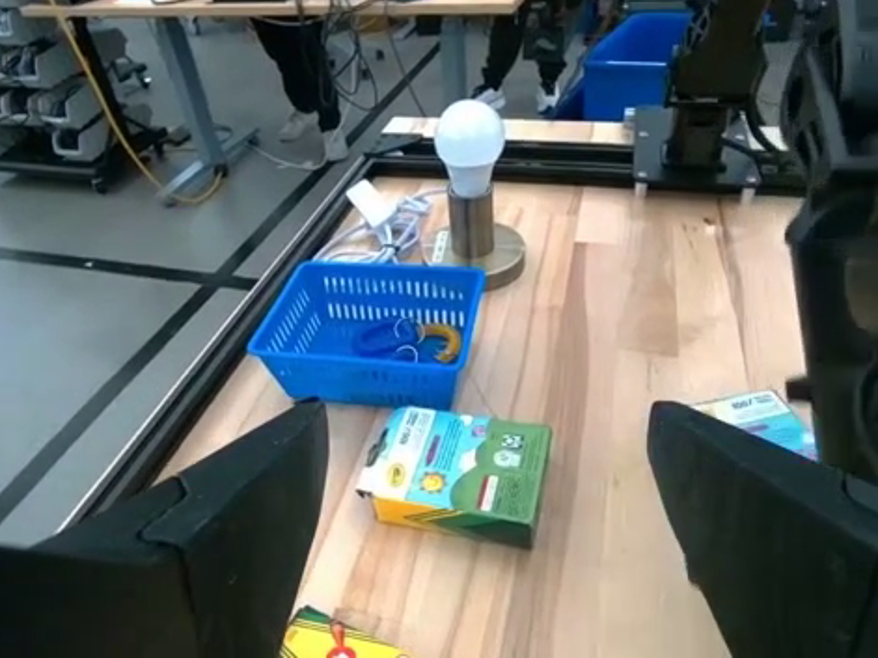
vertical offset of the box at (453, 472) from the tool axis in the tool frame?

down: 0.15 metres

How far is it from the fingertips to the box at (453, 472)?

roughly 0.26 metres

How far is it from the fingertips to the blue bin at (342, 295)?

roughly 0.41 metres

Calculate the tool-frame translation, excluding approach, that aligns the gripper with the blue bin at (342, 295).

left: 0.09 metres, down: 0.09 metres

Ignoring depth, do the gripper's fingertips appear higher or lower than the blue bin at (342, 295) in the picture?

lower

